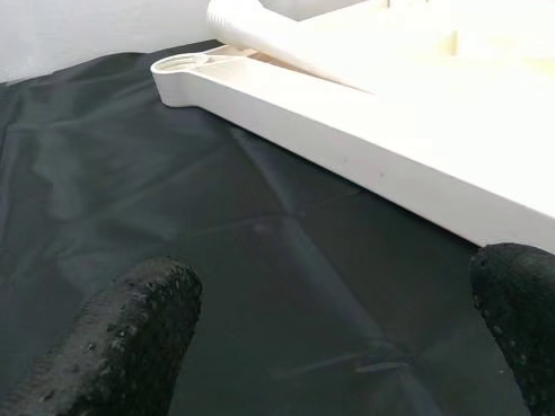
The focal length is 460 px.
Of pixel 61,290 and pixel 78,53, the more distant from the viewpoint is pixel 78,53.
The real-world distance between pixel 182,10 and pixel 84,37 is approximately 127 millimeters.
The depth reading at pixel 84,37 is 593 millimeters.
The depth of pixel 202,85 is 432 millimeters.
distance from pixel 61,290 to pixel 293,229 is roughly 138 millimeters
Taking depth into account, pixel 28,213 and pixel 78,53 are 334 millimeters apart.
